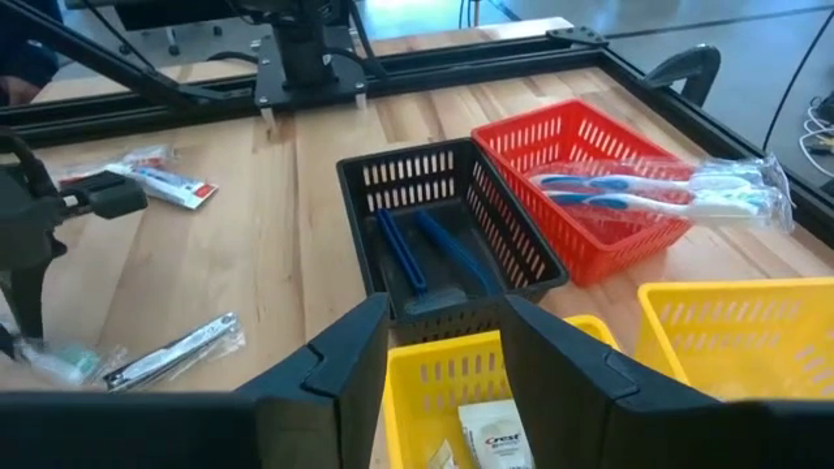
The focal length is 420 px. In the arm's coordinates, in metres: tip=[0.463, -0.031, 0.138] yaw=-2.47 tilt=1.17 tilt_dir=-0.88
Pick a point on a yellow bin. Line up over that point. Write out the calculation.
Yellow bin: at (430, 390)
Going straight down, the gripper lands: below the picture
Gap right in the picture ≈ -0.008 m
Gap up in the picture ≈ 0.038 m
Picture right, in the arm's axes = (cos(yaw), sin(yaw)) = (cos(-2.47), sin(-2.47)) = (-0.783, -0.622)
Picture up, in the arm's axes = (-sin(yaw), cos(yaw)) = (0.622, -0.783)
Move = gap right × picture right + gap up × picture up = -0.008 × (-0.783, -0.622) + 0.038 × (0.622, -0.783) = (0.030, -0.025) m
Target = tip + move = (0.463, -0.031) + (0.030, -0.025) = (0.493, -0.056) m
Distance to move = √(0.030² + (-0.025)²) = 0.039 m
Already lined up (within 0.02 m)? 0.039 ≥ 0.02, so no
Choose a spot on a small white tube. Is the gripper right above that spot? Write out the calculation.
Small white tube: at (489, 440)
Going straight down, the gripper lands: below the picture
Gap right in the picture ≈ 0.020 m
Gap up in the picture ≈ 0.016 m
Picture right, in the arm's axes = (cos(yaw), sin(yaw)) = (cos(-2.47), sin(-2.47)) = (-0.783, -0.622)
Picture up, in the arm's axes = (-sin(yaw), cos(yaw)) = (0.622, -0.783)
Move = gap right × picture right + gap up × picture up = 0.020 × (-0.783, -0.622) + 0.016 × (0.622, -0.783) = (-0.006, -0.025) m
Target = tip + move = (0.463, -0.031) + (-0.006, -0.025) = (0.457, -0.056) m
Distance to move = √((-0.006)² + (-0.025)²) = 0.026 m
Lined up (within 0.02 m)? 0.026 ≥ 0.02, so no
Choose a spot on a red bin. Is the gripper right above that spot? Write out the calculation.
Red bin: at (603, 258)
Going straight down, the gripper lands: below the picture
Gap right in the picture ≈ 0.100 m
Gap up in the picture ≈ 0.111 m
Picture right, in the arm's axes = (cos(yaw), sin(yaw)) = (cos(-2.47), sin(-2.47)) = (-0.783, -0.622)
Picture up, in the arm's axes = (-sin(yaw), cos(yaw)) = (0.622, -0.783)
Move = gap right × picture right + gap up × picture up = 0.100 × (-0.783, -0.622) + 0.111 × (0.622, -0.783) = (-0.009, -0.149) m
Target = tip + move = (0.463, -0.031) + (-0.009, -0.149) = (0.454, -0.180) m
Distance to move = √((-0.009)² + (-0.149)²) = 0.149 m
Lined up (within 0.02 m)? 0.149 ≥ 0.02, so no
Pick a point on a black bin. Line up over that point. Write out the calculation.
Black bin: at (437, 248)
Going straight down, the gripper lands: below the picture
Gap right in the picture ≈ 0.000 m
Gap up in the picture ≈ 0.161 m
Picture right, in the arm's axes = (cos(yaw), sin(yaw)) = (cos(-2.47), sin(-2.47)) = (-0.783, -0.622)
Picture up, in the arm's axes = (-sin(yaw), cos(yaw)) = (0.622, -0.783)
Move = gap right × picture right + gap up × picture up = 0.000 × (-0.783, -0.622) + 0.161 × (0.622, -0.783) = (0.100, -0.126) m
Target = tip + move = (0.463, -0.031) + (0.100, -0.126) = (0.563, -0.157) m
Distance to move = √(0.100² + (-0.126)²) = 0.161 m
Already lined up (within 0.02 m)? 0.161 ≥ 0.02, so no
